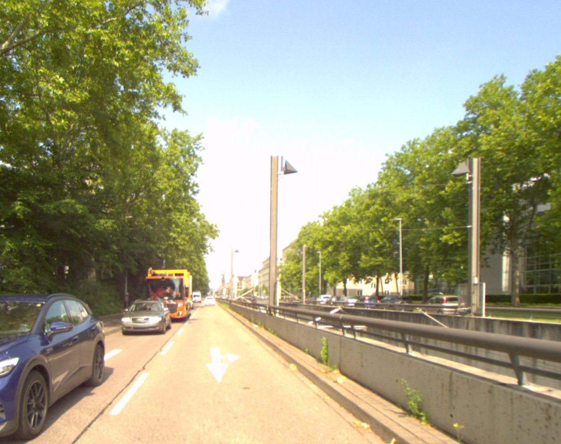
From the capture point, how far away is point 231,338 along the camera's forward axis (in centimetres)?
1581

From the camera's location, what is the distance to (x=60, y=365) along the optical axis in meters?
4.83

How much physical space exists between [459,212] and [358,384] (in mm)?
35401

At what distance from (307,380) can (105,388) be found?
366cm

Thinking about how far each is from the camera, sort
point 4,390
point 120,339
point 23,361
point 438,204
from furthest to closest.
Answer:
point 438,204 > point 120,339 > point 23,361 > point 4,390

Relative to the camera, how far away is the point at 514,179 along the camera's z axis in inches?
1635

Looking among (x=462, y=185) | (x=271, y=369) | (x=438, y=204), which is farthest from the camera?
(x=438, y=204)

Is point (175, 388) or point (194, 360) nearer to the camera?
point (175, 388)

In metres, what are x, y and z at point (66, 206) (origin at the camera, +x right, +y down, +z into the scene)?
(-8.68, -0.68, 16.44)

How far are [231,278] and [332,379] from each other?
38637 millimetres

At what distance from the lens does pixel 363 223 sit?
64.6 metres

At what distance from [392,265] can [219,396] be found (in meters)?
45.0

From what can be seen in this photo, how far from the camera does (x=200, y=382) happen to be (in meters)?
7.66

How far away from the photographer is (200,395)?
259 inches

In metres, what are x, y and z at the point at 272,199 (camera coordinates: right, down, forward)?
(-0.44, -0.77, 16.65)

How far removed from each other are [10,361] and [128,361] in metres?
6.91

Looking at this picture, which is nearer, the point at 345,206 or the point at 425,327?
the point at 425,327

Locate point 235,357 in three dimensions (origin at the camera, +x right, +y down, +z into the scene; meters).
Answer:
(-1.23, 3.59, 10.95)

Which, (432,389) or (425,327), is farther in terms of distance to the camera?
(425,327)

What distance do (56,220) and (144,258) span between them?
705 inches

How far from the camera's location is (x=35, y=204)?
16348 millimetres

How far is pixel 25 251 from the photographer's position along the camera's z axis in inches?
644

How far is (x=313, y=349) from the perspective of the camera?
910cm
